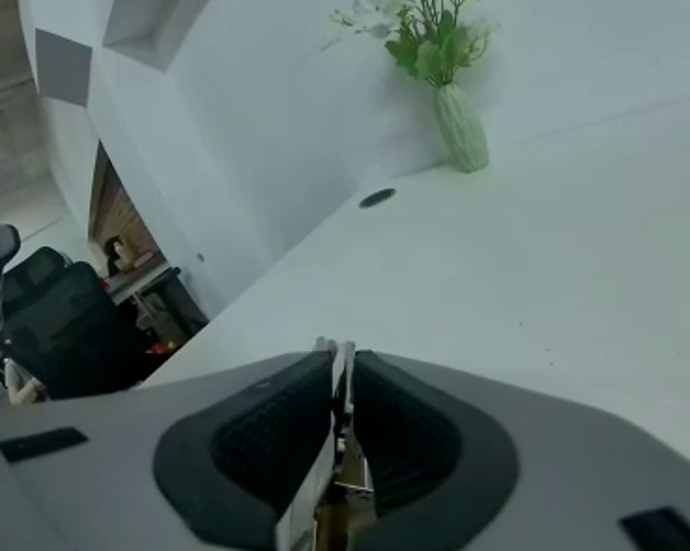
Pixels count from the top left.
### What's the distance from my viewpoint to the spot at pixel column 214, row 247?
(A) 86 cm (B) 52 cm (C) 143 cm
(A)

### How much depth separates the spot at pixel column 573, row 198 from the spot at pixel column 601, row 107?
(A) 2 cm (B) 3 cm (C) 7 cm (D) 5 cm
(D)

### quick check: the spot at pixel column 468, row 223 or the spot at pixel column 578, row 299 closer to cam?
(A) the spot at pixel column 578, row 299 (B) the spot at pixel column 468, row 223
(A)

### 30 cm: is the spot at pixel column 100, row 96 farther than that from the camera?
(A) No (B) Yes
(B)

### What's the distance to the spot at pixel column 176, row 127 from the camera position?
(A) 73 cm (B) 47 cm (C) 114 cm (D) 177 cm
(A)

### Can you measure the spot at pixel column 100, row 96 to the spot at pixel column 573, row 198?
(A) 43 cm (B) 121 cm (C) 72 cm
(B)

